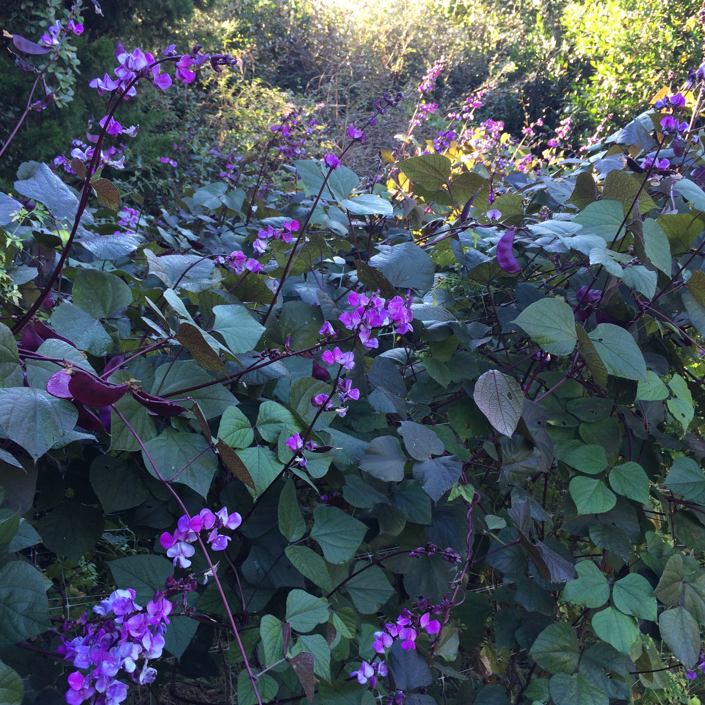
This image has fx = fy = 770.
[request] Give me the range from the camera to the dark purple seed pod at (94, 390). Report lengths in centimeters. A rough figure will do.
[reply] 86 centimeters.
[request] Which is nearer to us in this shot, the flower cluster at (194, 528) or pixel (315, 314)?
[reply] The flower cluster at (194, 528).
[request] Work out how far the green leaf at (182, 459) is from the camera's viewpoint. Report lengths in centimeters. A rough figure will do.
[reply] 101 centimeters.
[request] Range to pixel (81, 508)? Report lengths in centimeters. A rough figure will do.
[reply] 114 centimeters.
